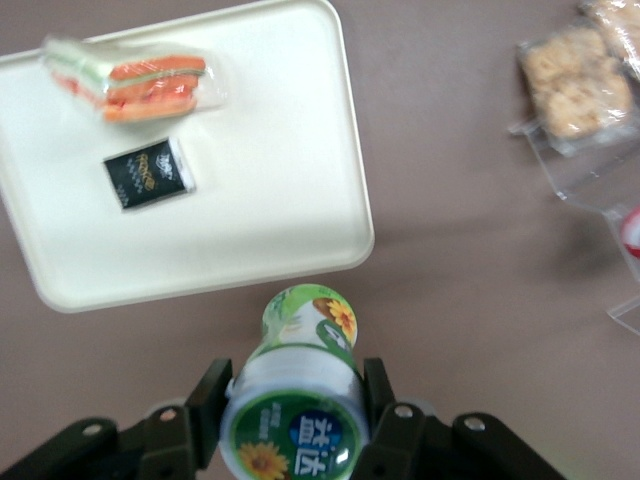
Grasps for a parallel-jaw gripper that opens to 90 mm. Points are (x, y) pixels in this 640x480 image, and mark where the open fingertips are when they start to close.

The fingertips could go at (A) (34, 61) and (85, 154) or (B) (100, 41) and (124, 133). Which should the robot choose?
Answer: B

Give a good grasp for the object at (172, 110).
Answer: [[103, 35], [134, 136]]

